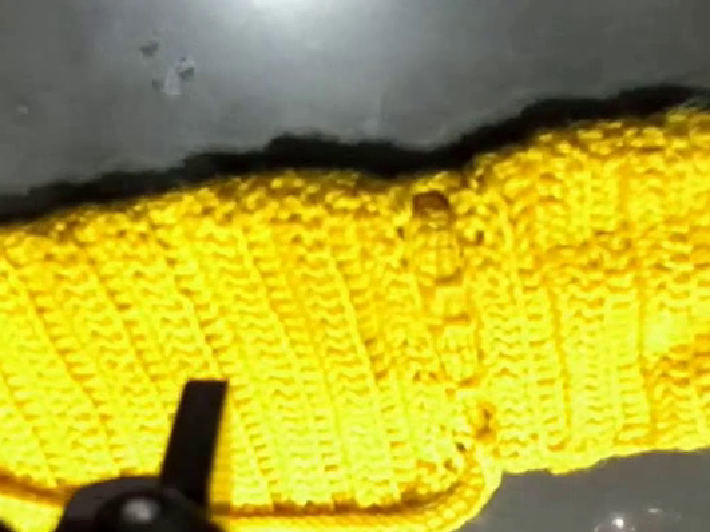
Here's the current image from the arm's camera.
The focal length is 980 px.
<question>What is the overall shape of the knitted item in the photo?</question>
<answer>A long, wide band</answer>
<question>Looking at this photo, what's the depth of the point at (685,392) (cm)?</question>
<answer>32.9 cm</answer>
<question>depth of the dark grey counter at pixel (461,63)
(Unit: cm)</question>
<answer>28.8 cm</answer>
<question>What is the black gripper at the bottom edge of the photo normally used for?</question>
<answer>Grasping and picking up objects</answer>
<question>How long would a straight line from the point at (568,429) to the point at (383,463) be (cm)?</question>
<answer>6.7 cm</answer>
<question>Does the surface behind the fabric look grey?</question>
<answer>Yes, the surface behind the fabric looks grey.</answer>
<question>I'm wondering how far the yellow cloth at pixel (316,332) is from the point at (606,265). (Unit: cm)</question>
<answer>9.2 cm</answer>
